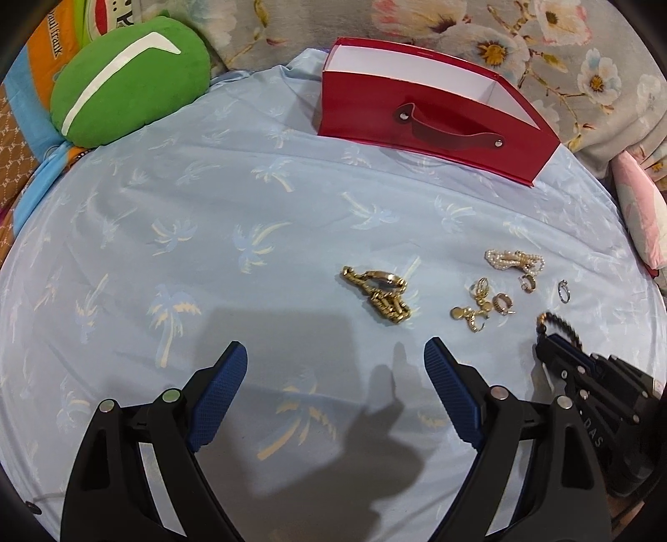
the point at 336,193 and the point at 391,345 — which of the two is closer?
the point at 391,345

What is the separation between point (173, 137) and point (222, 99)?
0.401 ft

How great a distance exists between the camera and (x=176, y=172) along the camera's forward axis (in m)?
0.230

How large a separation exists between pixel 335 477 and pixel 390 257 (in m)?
0.148

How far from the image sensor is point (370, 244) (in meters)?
0.190

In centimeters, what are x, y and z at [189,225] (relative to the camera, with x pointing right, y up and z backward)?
(-12.0, 3.7, -18.6)

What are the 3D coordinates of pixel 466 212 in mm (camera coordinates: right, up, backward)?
(132, 57, -226)

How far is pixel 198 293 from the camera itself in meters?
0.153

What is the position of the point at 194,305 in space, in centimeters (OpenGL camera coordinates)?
(-9.1, -2.3, -14.8)

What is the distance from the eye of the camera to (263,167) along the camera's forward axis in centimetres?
23.7

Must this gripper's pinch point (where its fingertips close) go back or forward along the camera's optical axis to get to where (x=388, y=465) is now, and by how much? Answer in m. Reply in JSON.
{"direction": "back", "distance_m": 0.025}

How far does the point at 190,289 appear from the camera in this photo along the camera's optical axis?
0.507 feet

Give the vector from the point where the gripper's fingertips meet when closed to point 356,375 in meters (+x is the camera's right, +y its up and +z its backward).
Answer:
(0.013, -0.024, -0.004)

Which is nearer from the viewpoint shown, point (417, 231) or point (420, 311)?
point (420, 311)

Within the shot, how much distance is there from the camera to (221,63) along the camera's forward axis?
1.292 ft

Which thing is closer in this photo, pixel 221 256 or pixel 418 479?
pixel 418 479

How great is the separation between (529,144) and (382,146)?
204 millimetres

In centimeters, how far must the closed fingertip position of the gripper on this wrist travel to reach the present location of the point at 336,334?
1.8

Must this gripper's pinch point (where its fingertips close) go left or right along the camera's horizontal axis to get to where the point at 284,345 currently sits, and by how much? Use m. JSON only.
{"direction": "left", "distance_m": 0.028}

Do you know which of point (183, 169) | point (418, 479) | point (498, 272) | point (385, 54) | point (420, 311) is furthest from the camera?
point (385, 54)

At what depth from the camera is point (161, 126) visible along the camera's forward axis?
305mm

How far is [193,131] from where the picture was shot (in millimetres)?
288

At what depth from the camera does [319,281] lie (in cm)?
16.8

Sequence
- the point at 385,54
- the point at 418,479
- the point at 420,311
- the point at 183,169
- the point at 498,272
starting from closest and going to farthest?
the point at 418,479 → the point at 420,311 → the point at 498,272 → the point at 183,169 → the point at 385,54

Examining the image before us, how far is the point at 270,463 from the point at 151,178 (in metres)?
0.293

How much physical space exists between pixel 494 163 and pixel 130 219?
43.6cm

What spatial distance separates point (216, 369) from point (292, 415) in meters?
0.055
